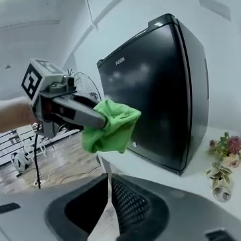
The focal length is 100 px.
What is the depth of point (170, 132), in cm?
27.7
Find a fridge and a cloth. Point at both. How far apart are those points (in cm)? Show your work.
Fridge: at (162, 86), depth ~ 24.3 cm
Cloth: at (113, 129), depth ~ 16.9 cm
Gap across the image ~ 17.8 cm
Depth gap = 24.3 - 16.9 = 7.4 cm
Total distance = sqrt(gap across the image**2 + depth gap**2) = sqrt(17.8**2 + 7.4**2) = 19.3 cm
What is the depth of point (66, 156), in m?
2.058
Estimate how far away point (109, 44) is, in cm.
104.7
